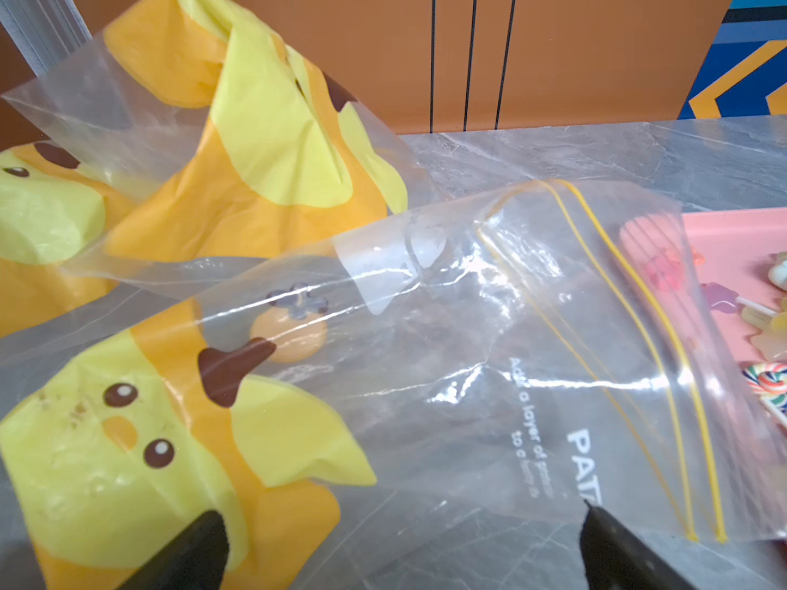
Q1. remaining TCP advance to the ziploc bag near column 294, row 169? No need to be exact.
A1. Around 0.06 metres forward.

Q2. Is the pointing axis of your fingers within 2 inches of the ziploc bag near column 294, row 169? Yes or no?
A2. no

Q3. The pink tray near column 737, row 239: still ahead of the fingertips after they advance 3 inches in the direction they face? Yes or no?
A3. yes

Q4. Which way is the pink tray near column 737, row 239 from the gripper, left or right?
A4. Right, judging by the image.

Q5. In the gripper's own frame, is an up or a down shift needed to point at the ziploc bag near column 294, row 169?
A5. The gripper should go up.

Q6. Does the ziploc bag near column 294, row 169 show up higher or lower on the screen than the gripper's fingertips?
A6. The ziploc bag near column 294, row 169 is higher in the photo.

